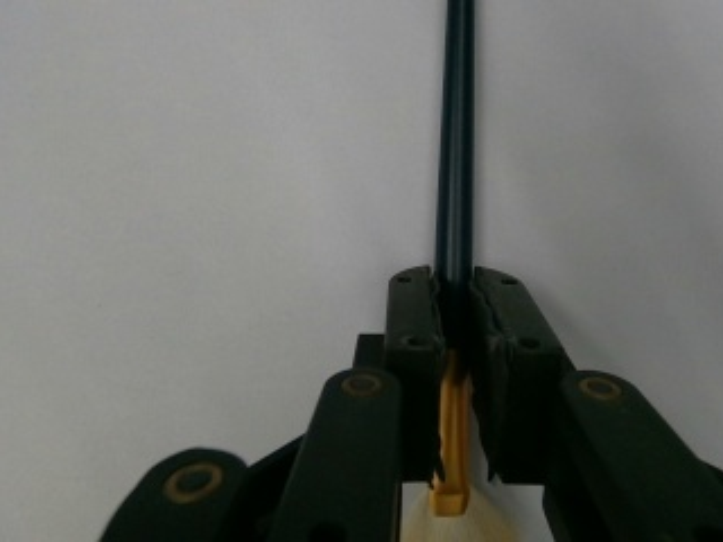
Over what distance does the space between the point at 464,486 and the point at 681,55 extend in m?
0.103

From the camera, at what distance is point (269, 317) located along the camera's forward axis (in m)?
0.112

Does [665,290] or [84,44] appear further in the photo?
[84,44]

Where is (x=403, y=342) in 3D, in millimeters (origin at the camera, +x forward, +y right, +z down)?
(70, 6, 10)

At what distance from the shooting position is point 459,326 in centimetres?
8.9

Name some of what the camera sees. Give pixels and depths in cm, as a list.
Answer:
- thin dark brush (455,147): 10.6 cm

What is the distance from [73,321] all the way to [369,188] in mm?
74

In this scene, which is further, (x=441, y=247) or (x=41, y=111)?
(x=41, y=111)

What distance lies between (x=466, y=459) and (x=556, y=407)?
0.096 ft

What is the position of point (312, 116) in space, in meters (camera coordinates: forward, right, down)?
(0.113, -0.011, -0.035)

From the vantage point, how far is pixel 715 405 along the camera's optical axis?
0.323ft

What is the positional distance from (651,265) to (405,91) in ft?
0.218

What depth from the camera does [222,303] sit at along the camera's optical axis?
0.372 feet

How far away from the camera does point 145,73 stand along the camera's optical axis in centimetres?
11.8

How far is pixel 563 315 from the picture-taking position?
0.103 meters

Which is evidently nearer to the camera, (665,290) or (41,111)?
(665,290)

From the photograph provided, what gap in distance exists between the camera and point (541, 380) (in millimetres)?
66

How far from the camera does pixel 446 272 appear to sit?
0.092m
